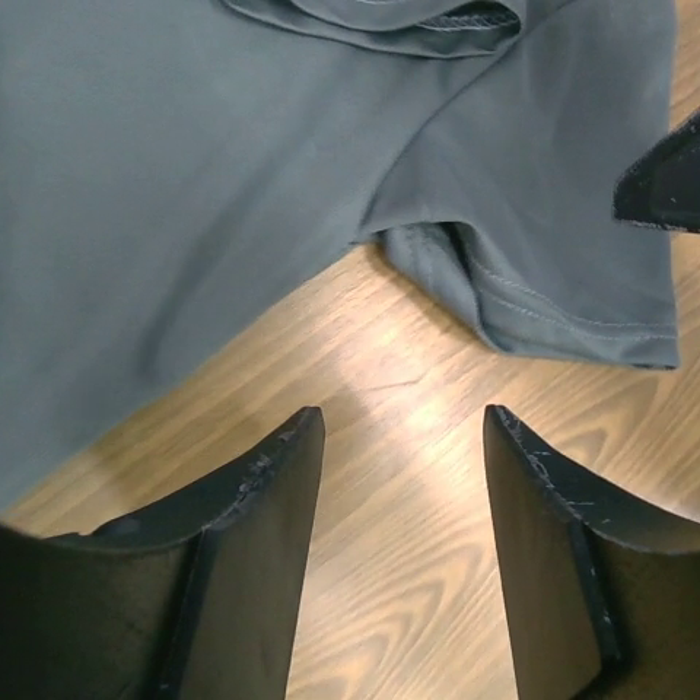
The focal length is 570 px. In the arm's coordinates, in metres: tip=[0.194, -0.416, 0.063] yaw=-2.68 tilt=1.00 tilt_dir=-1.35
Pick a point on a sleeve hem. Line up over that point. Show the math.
Sleeve hem: at (578, 328)
Spot straight below the gripper: (347, 408)
Offset right in the picture ≈ 0.087 m
Offset up in the picture ≈ 0.029 m
Picture right, in the arm's axes = (cos(yaw), sin(yaw)) = (cos(-2.68), sin(-2.68)) = (-0.895, -0.445)
Picture up, in the arm's axes = (-sin(yaw), cos(yaw)) = (0.445, -0.895)
Move = offset right · picture right + offset up · picture up = 0.087 · (-0.895, -0.445) + 0.029 · (0.445, -0.895) = (-0.065, -0.065) m
Target = tip + move = (0.194, -0.416) + (-0.065, -0.065) = (0.129, -0.481) m
Length of the move = √((-0.065)² + (-0.065)²) = 0.092 m
Already lined up (within 0.02 m)? 0.092 ≥ 0.02, so no
